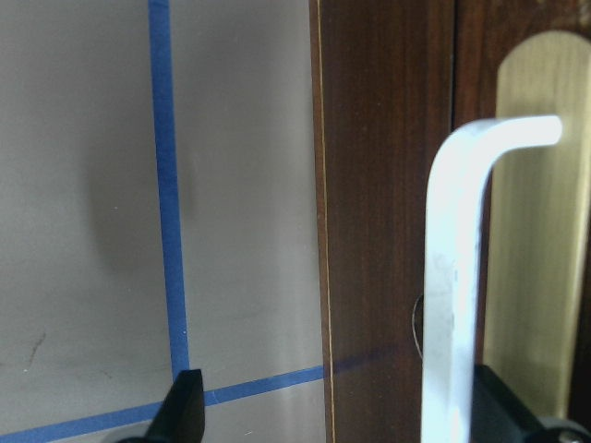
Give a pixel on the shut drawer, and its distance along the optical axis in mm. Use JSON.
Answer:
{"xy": [476, 55], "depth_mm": 137}

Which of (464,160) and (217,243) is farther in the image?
(217,243)

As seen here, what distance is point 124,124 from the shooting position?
216mm

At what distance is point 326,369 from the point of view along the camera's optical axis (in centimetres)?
28.4

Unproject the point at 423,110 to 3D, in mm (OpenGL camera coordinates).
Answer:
(48, 44, -165)

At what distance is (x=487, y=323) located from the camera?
0.137 m

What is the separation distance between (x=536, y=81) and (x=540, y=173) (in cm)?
2.4

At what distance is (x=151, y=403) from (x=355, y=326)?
12.7cm

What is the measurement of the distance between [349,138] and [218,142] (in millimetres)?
73

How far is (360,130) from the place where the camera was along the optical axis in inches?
8.16

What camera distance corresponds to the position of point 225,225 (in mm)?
246

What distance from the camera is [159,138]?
22.4cm

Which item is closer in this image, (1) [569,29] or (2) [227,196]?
(1) [569,29]

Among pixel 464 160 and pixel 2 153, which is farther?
pixel 2 153

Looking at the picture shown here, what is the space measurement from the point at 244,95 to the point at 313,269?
4.48 inches

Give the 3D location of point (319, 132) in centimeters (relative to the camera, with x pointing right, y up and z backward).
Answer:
(1.3, 5.3, -24.7)

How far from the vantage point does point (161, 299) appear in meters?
0.240

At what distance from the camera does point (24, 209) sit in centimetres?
20.6
